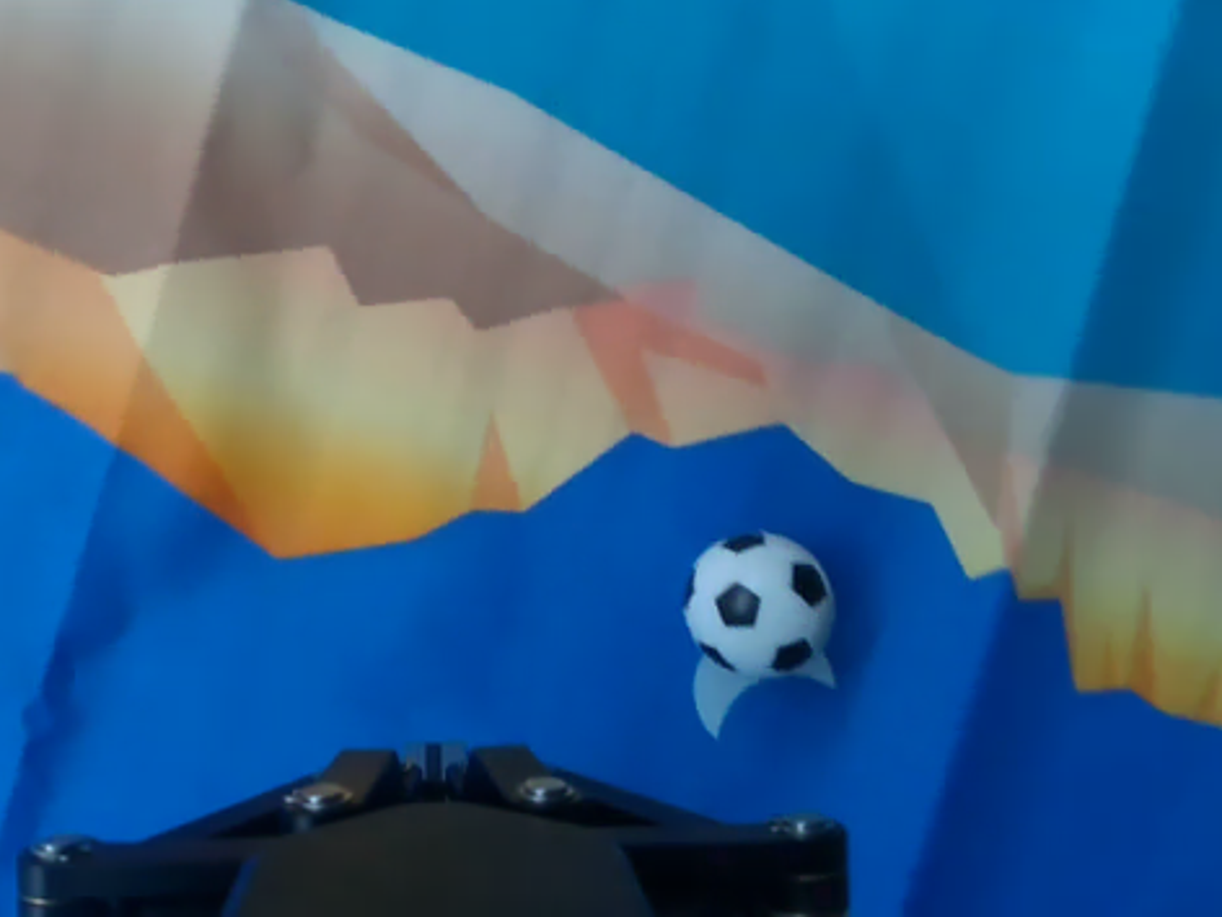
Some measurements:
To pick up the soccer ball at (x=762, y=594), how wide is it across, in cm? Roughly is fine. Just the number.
3

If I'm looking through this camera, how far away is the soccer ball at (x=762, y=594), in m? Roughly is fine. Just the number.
0.28

